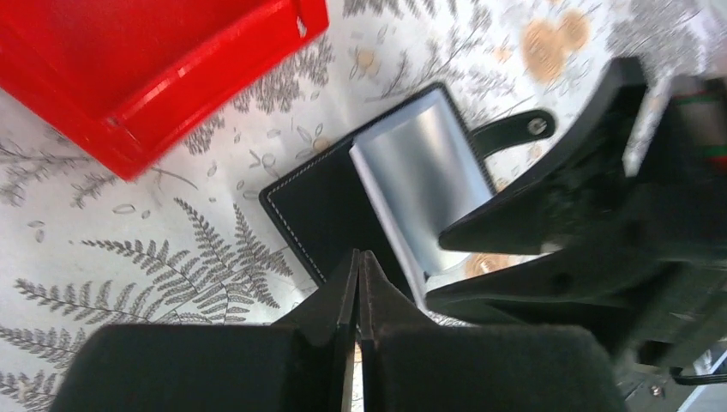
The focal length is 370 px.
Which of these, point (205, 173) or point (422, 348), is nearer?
point (422, 348)

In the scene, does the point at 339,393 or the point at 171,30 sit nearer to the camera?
the point at 339,393

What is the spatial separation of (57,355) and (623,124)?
0.253m

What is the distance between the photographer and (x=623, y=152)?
5.48 inches

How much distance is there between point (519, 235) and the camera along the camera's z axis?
187mm

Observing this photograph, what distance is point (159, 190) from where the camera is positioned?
0.591ft

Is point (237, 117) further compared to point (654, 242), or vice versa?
point (237, 117)

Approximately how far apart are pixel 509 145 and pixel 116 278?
24.1cm

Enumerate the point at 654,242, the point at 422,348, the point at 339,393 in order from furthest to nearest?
the point at 654,242 > the point at 339,393 > the point at 422,348

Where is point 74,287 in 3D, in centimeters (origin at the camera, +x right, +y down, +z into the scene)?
(-13.3, 3.6, 16.7)

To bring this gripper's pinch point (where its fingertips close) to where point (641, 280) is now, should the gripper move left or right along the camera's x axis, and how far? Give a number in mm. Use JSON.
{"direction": "right", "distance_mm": 83}

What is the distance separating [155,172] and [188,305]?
69 mm

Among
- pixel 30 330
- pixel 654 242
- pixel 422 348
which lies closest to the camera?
pixel 422 348

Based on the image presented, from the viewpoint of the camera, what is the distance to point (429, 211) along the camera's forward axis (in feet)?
0.746

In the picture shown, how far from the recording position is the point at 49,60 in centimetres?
16.1

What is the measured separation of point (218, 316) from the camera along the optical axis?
0.191 meters

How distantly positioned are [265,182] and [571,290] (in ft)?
0.498

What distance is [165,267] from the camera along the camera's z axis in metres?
0.181

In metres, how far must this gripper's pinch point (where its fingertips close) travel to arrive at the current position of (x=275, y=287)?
0.075

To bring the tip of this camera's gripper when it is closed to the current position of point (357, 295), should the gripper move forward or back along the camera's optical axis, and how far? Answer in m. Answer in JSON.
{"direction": "back", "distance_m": 0.051}

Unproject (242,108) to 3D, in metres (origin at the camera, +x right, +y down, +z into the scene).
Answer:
(-0.066, -0.054, 0.195)

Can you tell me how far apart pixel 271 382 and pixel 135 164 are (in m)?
0.147

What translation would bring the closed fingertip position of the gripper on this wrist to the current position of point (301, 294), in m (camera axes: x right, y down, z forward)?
(-0.034, 0.029, 0.059)

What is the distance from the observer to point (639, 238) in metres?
0.098

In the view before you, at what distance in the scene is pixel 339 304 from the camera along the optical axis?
0.089 m

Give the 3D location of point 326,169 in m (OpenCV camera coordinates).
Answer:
(-0.022, -0.023, 0.209)

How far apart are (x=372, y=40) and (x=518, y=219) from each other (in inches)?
5.39
